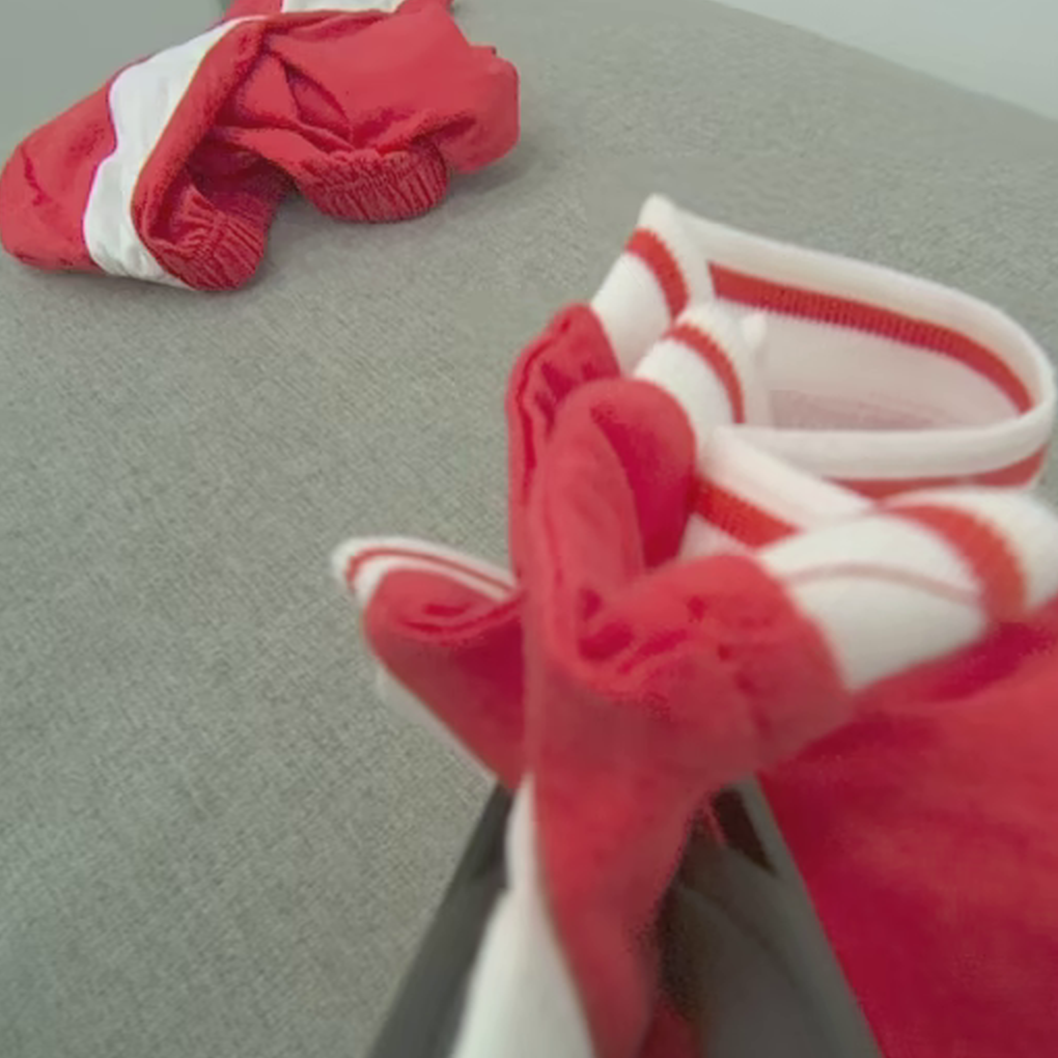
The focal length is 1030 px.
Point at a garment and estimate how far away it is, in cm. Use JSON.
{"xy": [332, 96], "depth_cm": 32.3}
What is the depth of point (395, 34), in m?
0.340
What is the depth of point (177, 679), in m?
0.235
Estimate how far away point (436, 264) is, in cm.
32.0
